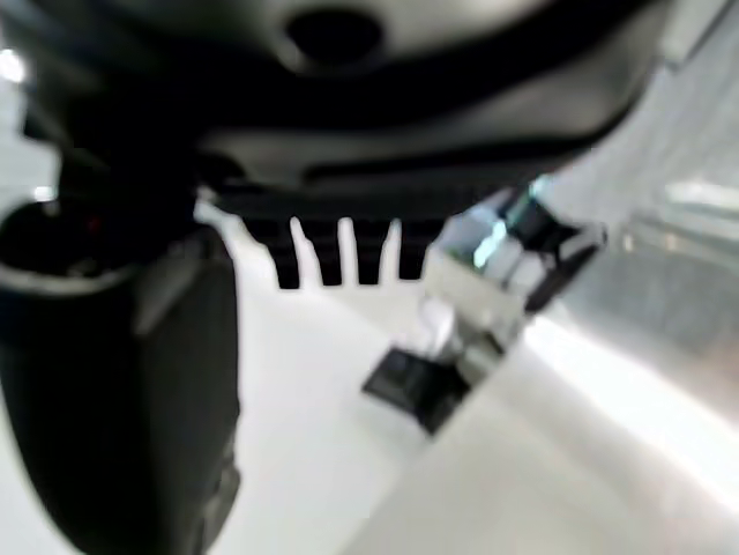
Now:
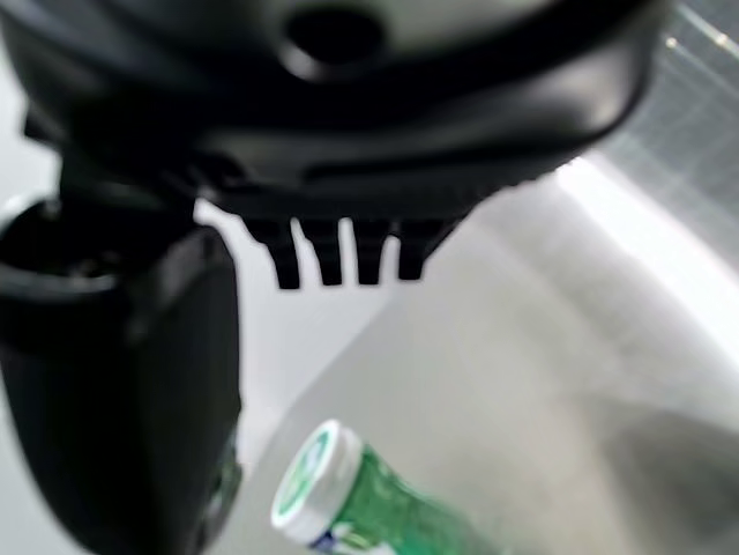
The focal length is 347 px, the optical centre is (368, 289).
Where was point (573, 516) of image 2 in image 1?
out of view
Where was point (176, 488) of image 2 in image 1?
on the gripper
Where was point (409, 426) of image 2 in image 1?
out of view
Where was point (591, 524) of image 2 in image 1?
out of view
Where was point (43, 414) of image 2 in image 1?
on the gripper
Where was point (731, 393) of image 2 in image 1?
out of view
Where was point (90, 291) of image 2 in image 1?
on the gripper
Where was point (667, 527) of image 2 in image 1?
out of view
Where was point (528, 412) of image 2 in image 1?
out of view
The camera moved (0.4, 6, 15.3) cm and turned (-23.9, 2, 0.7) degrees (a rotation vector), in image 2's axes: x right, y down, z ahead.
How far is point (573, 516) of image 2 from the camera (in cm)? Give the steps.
Match in image 1: out of view, so can't triangulate
Depth by eye ≈ 16.5 cm
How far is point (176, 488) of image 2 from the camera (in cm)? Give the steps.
Match in image 1: it moves with the camera, so can't triangulate
Depth by eye ≈ 6.6 cm
